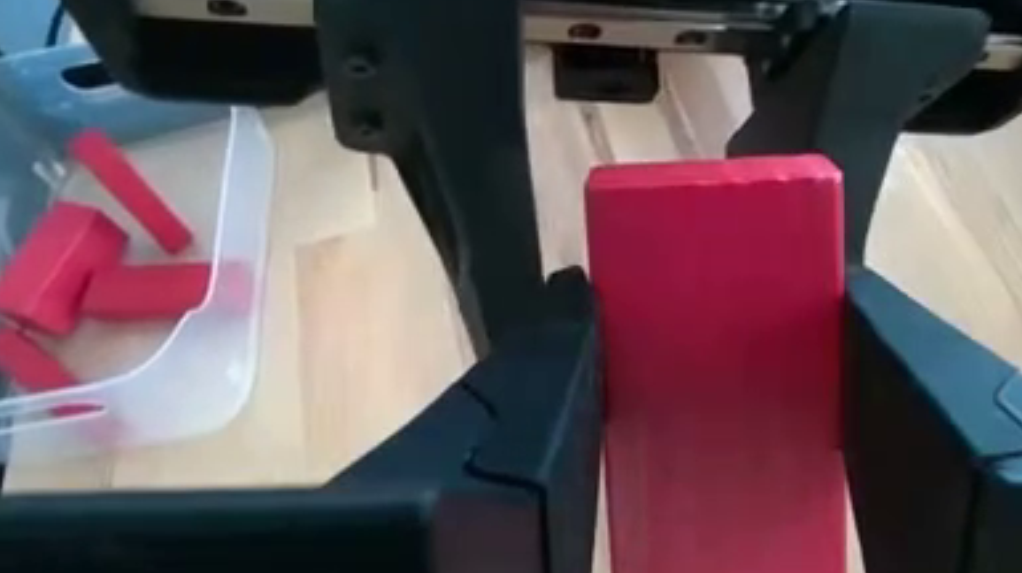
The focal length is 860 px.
Question: If this photo were printed and then turned round through a full circle, which side would the white bin at pixel (165, 372) be on, right or left?
[1] right [2] left
Answer: 2

Question: Suppose two copies of the white bin at pixel (165, 372) slid sideways at the same speed in opposite directions. Which way, left or right, is the one that exits the photo first going?
[1] left [2] right
Answer: 1

Question: If x were measured rightward from the left edge, which of the red bar block at pixel (75, 240) and the image centre would have the higher x, the object or the centre?
[1] the centre [2] the object
Answer: 1

